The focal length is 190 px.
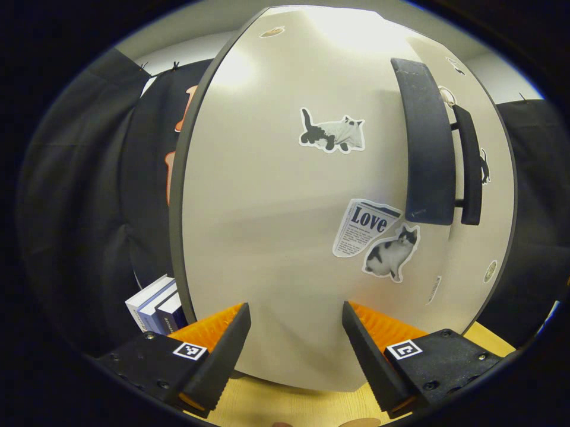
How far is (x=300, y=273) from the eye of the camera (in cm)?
15.3

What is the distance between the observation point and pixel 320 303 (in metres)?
0.15

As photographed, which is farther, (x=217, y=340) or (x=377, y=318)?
(x=377, y=318)

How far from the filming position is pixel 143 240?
0.68 m

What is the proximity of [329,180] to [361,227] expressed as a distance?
0.05 meters

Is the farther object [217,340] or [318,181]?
[318,181]

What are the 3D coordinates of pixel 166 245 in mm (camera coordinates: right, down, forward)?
(-525, 156, 711)

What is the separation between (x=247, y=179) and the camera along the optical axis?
0.516ft

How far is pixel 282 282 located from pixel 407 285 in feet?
0.38

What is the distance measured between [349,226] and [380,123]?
0.10 metres

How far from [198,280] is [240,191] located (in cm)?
11.5

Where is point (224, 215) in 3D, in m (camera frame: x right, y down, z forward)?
(-0.054, 0.002, 0.163)

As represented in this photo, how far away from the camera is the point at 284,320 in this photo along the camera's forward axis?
0.16 m

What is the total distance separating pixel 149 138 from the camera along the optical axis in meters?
0.64

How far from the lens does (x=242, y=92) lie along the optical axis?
155 millimetres

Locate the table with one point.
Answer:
[281, 409]

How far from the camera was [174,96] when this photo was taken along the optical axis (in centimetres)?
63.1

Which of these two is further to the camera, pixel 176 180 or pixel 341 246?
pixel 176 180
